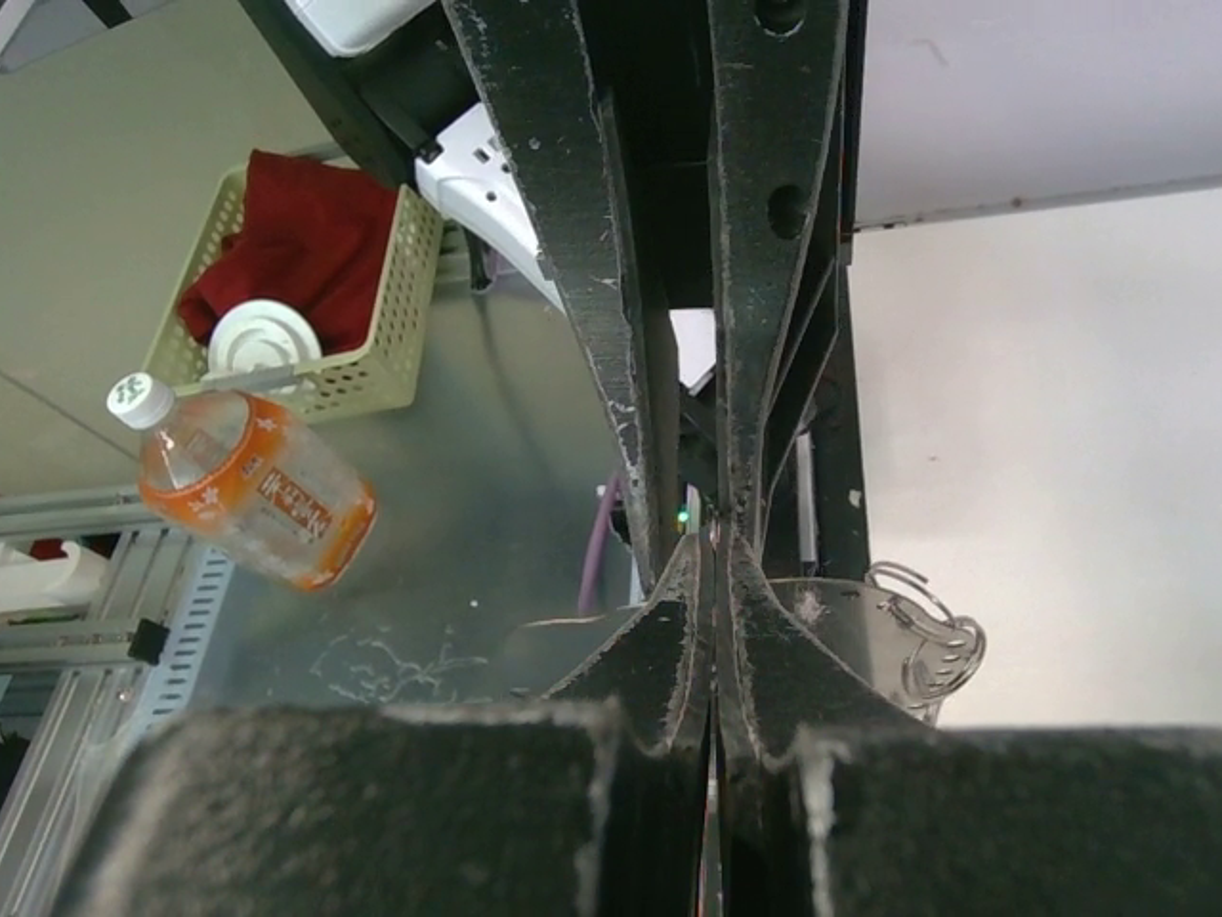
Determine the physical width of the orange bottle at x=241, y=478. Answer: 9.6 cm.
Compare the depth of the basket at x=359, y=381 and the orange bottle at x=241, y=478; which is closer to the camera? Answer: The orange bottle.
So how long's the orange bottle at x=241, y=478? Answer: 19.1 cm.
